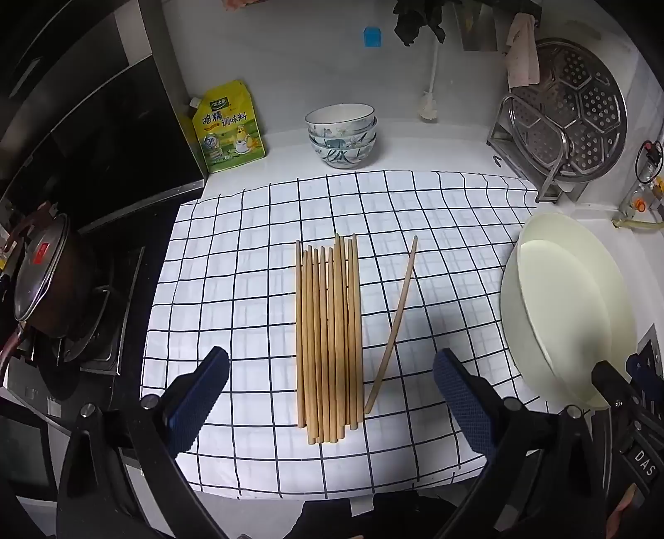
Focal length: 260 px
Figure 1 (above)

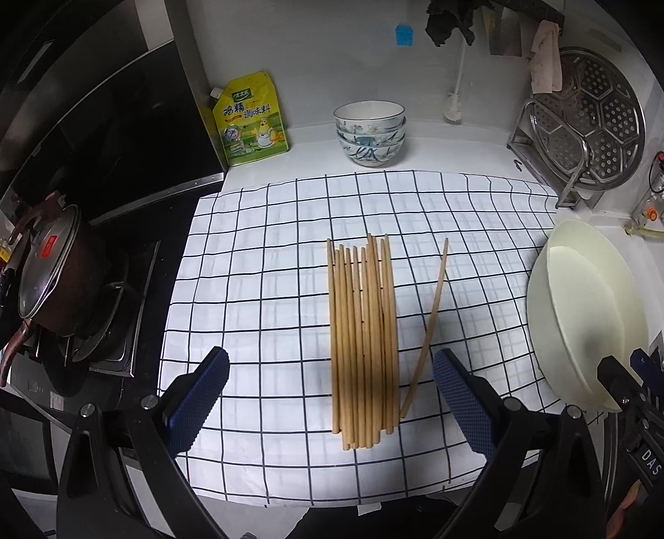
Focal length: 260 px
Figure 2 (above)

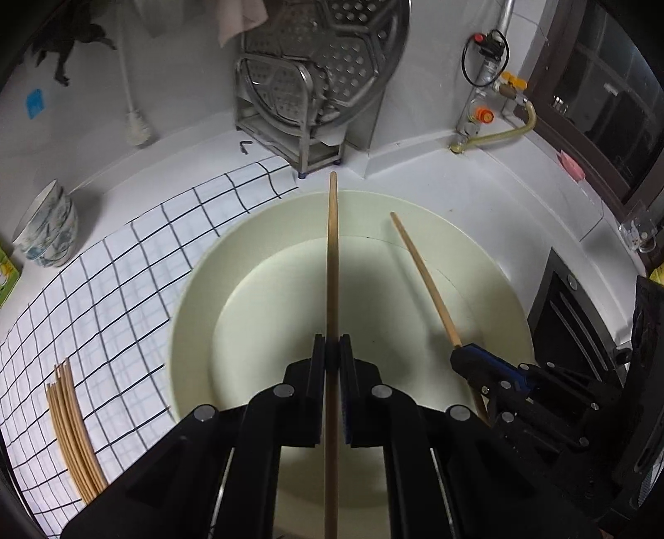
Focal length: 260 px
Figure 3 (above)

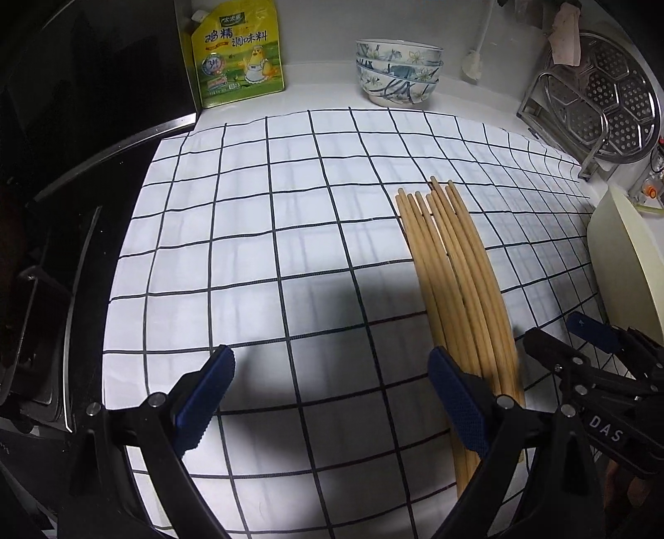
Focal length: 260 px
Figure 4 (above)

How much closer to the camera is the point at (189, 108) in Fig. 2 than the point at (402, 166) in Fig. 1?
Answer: 13.3 centimetres.
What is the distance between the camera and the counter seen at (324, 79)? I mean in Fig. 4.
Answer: 31.7 centimetres.
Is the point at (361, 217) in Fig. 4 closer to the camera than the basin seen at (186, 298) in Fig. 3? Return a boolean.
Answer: False
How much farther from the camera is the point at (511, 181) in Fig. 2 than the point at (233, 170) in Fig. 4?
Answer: 14.9 centimetres.
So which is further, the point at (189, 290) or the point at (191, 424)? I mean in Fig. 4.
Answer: The point at (189, 290).
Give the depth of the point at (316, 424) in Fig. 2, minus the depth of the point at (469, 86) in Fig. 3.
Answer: -12.9 centimetres.
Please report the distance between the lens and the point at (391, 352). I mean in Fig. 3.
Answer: 21.3 centimetres.
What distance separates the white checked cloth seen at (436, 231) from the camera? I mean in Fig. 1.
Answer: 34.9 centimetres.
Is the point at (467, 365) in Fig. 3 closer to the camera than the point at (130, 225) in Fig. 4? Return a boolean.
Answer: True
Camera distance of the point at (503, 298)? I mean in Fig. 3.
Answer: 20.6 centimetres.
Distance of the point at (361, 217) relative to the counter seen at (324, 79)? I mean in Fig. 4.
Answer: 30.5 centimetres.
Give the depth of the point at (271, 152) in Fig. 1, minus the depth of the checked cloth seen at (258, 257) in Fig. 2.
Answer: 14.6 centimetres.
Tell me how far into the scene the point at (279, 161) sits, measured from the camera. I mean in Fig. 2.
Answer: 44.6 centimetres.
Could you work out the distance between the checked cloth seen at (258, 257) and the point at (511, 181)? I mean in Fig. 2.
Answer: 45.1 centimetres.
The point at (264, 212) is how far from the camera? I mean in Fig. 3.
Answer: 20.3 centimetres.
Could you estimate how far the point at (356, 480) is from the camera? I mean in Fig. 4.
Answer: 10.6 centimetres.
